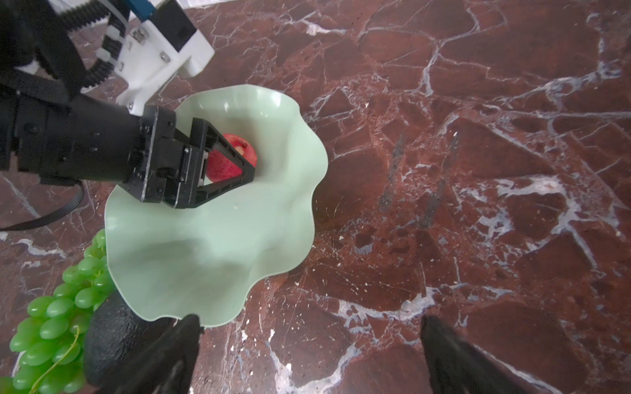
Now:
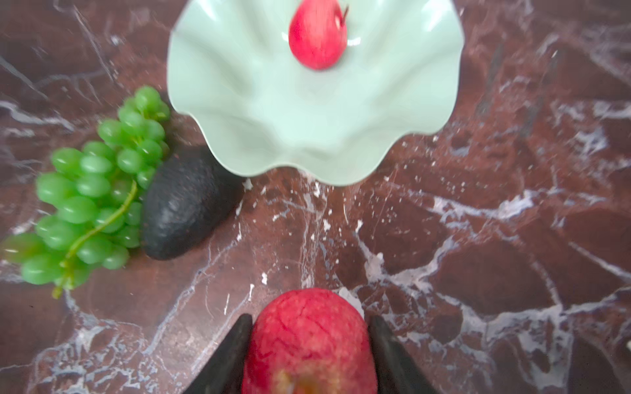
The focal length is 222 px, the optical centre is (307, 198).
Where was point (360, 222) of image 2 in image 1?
[272, 331]
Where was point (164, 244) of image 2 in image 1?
[98, 376]
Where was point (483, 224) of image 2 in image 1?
[385, 327]
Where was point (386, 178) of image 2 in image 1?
[297, 283]
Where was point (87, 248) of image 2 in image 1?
[46, 383]
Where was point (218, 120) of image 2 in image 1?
[139, 264]
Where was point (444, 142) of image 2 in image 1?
[349, 240]
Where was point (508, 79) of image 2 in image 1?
[410, 167]
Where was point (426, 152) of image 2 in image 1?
[332, 253]
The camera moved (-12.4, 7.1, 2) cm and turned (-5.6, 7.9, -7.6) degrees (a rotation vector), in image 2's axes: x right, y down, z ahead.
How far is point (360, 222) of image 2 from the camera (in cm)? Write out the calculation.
In image 1: (272, 331)
Lens distortion: small, but non-square pixels can throw off triangulation
Depth by eye ≈ 19.6 cm
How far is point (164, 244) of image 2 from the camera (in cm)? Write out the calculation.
In image 1: (98, 376)
Lens distortion: small, but non-square pixels can throw off triangulation
Depth by eye ≈ 16.0 cm
